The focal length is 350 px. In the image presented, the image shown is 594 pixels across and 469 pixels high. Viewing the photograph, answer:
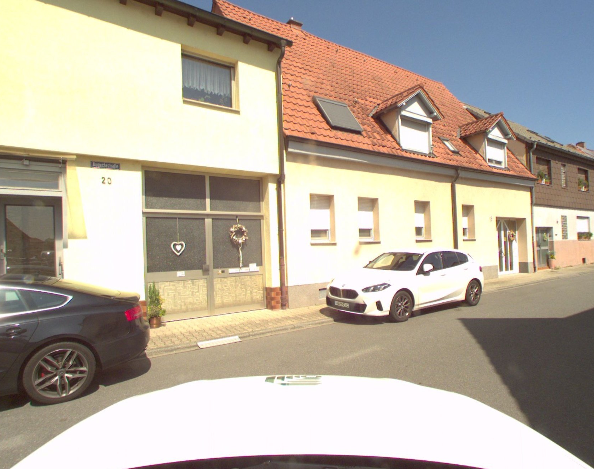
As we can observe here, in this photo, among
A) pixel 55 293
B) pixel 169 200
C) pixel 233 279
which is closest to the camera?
pixel 55 293

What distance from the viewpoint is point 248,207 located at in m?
9.36

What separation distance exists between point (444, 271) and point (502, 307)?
1.59m

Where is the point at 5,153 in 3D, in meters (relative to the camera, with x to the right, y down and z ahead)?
(-4.93, -1.34, 5.75)

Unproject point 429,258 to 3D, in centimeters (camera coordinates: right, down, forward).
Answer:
(320, 60, 850)

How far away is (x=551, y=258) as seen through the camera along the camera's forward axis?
17506 millimetres

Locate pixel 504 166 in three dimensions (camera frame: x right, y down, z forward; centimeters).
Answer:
(882, -285, 1509)

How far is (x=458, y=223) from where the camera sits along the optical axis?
12904 mm

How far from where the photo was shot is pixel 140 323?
4.22m

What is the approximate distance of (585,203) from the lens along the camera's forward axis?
2000 cm

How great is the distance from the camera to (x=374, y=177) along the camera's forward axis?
10.6 meters

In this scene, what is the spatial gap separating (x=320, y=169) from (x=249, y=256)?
9.96ft

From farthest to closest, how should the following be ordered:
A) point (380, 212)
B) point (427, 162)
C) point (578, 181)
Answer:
point (578, 181) → point (427, 162) → point (380, 212)

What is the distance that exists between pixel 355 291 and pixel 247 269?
108 inches

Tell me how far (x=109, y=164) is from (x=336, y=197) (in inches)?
221

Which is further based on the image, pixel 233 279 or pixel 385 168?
pixel 385 168

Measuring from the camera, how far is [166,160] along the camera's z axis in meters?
7.10

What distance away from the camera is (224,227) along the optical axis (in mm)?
8211

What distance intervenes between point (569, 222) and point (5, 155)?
23.3 metres

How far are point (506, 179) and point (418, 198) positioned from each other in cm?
552

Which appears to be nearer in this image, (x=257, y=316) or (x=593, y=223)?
(x=257, y=316)

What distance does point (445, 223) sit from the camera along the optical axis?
12.4 metres

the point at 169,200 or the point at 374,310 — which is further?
the point at 169,200
